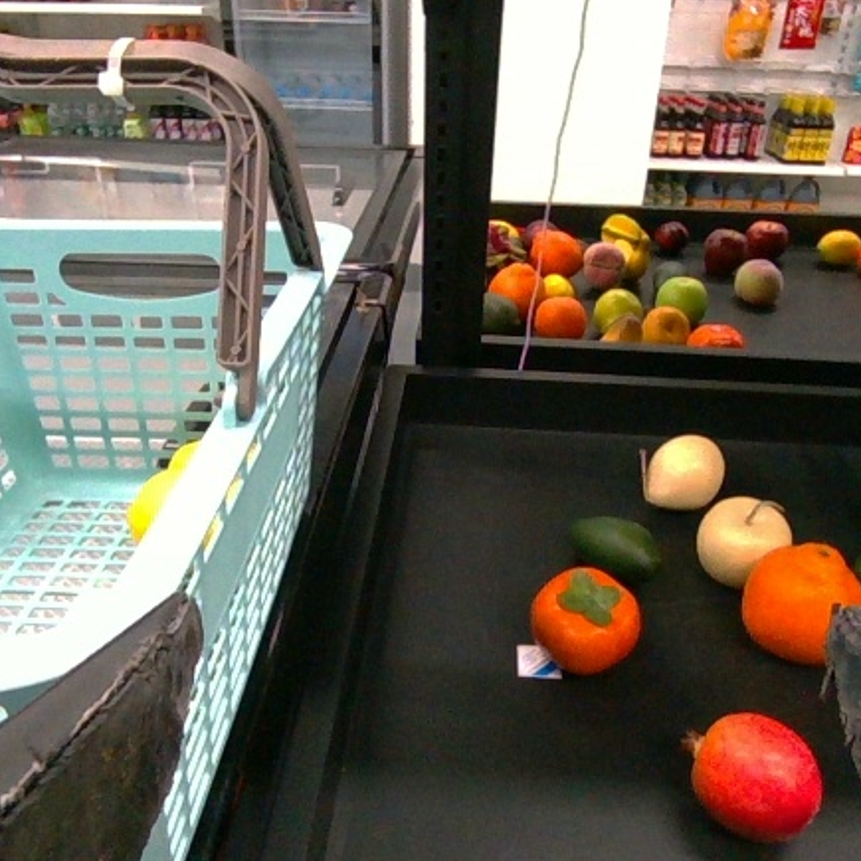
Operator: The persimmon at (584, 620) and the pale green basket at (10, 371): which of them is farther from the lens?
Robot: the persimmon
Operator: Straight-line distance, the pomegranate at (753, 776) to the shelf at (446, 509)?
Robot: about 41.8 cm
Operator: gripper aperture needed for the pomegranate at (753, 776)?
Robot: about 7.5 cm
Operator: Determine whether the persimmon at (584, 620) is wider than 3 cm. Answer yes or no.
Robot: yes
